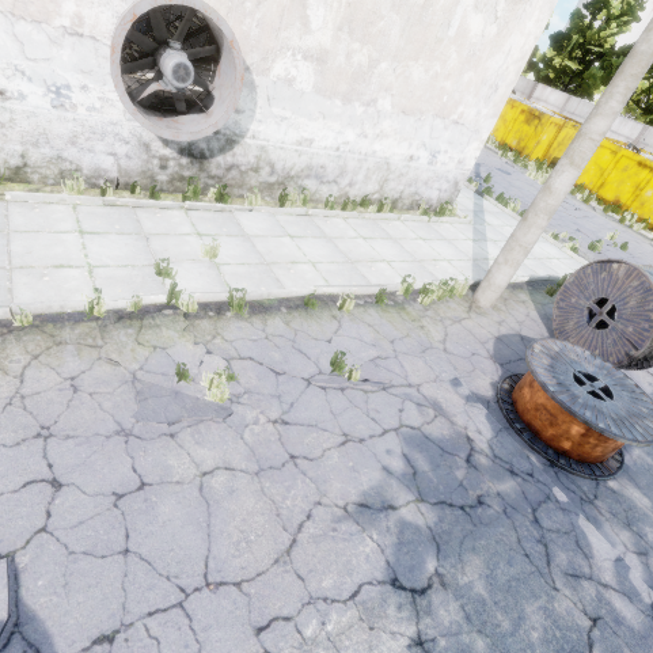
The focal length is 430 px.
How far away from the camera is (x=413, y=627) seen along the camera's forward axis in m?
4.02

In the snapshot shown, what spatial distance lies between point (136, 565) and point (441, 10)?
37.4 ft

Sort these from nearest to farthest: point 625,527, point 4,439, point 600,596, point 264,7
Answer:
point 4,439 < point 600,596 < point 625,527 < point 264,7

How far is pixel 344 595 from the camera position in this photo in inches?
159

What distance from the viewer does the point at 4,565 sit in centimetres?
331

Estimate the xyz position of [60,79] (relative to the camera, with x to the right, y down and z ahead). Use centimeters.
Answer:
(-439, -407, 701)

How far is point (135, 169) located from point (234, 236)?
2379 mm

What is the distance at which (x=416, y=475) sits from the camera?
5.39m

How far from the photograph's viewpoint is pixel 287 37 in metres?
8.30

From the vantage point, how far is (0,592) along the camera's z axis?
3181mm

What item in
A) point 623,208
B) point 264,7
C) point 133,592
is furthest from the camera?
point 623,208

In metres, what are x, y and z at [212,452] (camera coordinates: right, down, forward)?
(-1.26, 1.39, 4.74)

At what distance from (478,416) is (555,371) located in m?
1.33

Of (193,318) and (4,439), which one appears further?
(193,318)

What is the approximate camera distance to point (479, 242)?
41.9ft

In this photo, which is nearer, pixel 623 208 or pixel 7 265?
pixel 7 265

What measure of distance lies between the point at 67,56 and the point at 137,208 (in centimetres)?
256

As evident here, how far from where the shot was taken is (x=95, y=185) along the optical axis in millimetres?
8334

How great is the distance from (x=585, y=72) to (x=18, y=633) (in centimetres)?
4241

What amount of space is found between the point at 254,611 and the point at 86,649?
128 cm

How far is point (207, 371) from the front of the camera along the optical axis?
5.60 meters

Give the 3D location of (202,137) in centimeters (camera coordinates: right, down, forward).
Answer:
(-253, -384, 875)

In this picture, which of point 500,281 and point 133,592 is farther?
point 500,281
